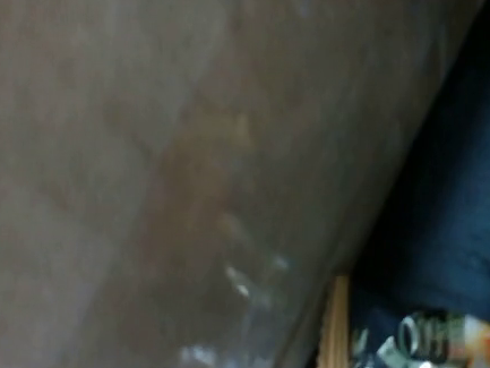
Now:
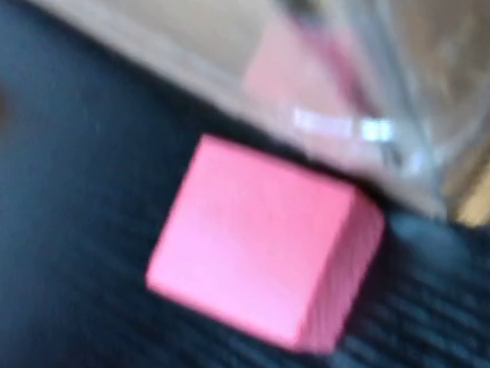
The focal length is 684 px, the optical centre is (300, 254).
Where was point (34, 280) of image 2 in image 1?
out of view
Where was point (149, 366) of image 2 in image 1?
out of view
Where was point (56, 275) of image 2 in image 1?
out of view
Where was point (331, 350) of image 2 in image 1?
out of view
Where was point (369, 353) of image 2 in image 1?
out of view
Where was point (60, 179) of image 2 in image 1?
out of view
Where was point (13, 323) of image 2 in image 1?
out of view
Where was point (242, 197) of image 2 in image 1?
out of view
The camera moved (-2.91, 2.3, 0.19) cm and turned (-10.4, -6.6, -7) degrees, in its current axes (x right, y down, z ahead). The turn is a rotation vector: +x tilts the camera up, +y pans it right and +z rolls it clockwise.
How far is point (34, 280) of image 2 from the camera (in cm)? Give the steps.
Same point in image 1: out of view, so can't triangulate
Estimated depth ~ 21.4 cm
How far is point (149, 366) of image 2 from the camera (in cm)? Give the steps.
Same point in image 1: out of view, so can't triangulate
Estimated depth ~ 19.5 cm
